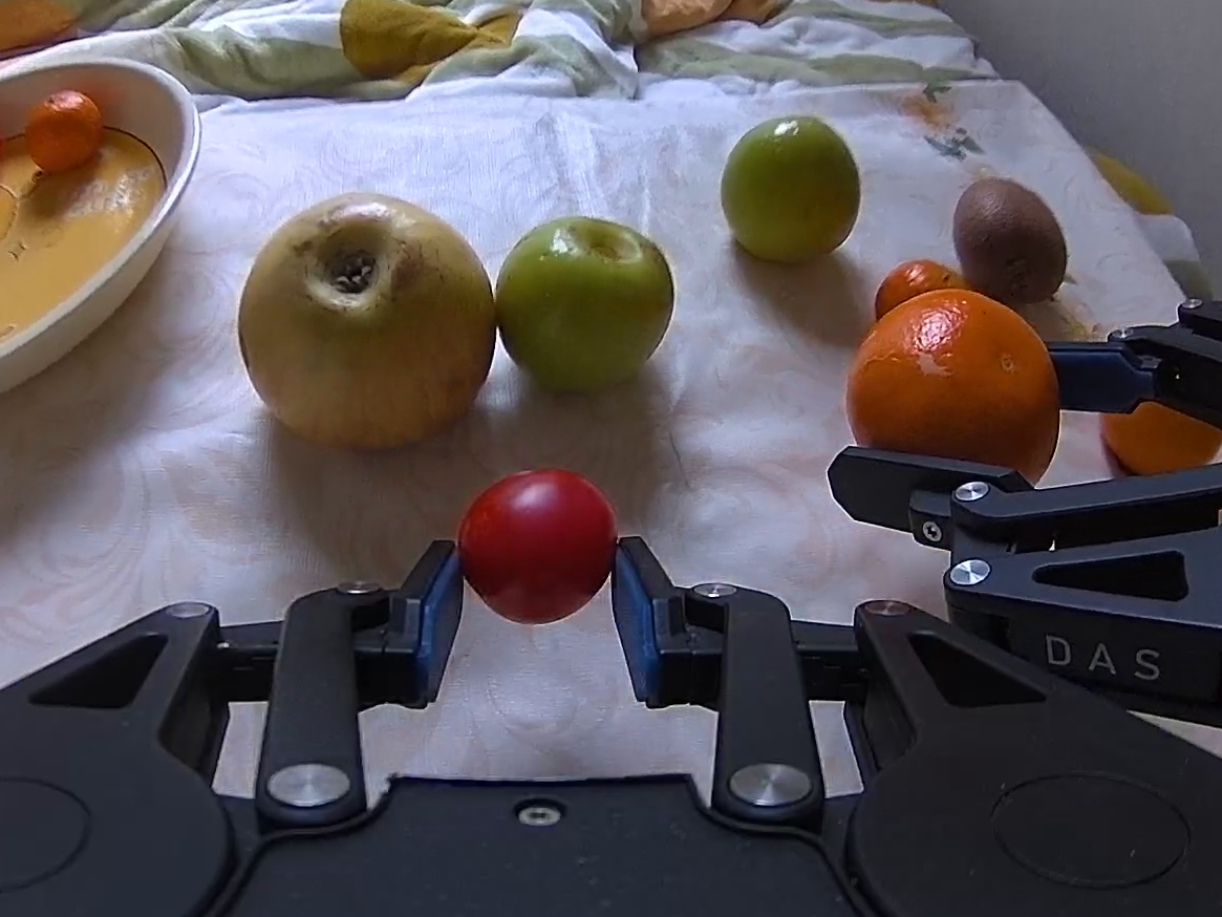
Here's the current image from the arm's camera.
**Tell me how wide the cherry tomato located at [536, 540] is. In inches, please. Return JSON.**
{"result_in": 1.2}

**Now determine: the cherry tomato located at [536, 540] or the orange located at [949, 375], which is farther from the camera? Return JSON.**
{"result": "orange"}

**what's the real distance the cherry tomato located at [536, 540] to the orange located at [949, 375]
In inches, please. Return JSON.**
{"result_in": 3.9}

